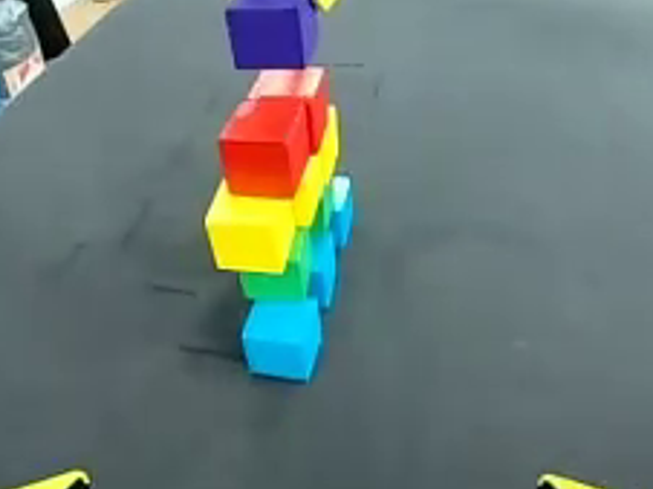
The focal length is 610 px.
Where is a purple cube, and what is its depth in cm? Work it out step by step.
Pixel: (273, 24)
Opposite edges: (226, 24), (316, 24)
Size in the image = 316 − 226 = 90 px
Real size ≈ 3.6 cm
Depth = focal length × real size ÷ size in the image = 610 × 3.6 ÷ 90 = 24.4 cm
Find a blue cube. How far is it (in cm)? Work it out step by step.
Pixel: (278, 328)
Opposite edges: (244, 339), (319, 339)
Size in the image = 319 − 244 = 75 px
Real size ≈ 3.5 cm
Depth = focal length × real size ÷ size in the image = 610 × 3.5 ÷ 75 = 28.5 cm
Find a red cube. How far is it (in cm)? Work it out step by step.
Pixel: (267, 149)
Opposite edges: (265, 99), (265, 198)
Size in the image = 198 − 99 = 99 px
Real size ≈ 4.2 cm
Depth = focal length × real size ÷ size in the image = 610 × 4.2 ÷ 99 = 25.9 cm
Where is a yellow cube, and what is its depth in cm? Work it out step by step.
Pixel: (247, 227)
Opposite edges: (207, 222), (289, 243)
Size in the image = √((289 − 207)² + (243 − 222)²) = 85 px
Real size ≈ 3.5 cm
Depth = focal length × real size ÷ size in the image = 610 × 3.5 ÷ 85 = 25.1 cm
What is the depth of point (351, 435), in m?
0.276
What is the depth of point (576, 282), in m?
0.327
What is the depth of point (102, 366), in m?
0.313
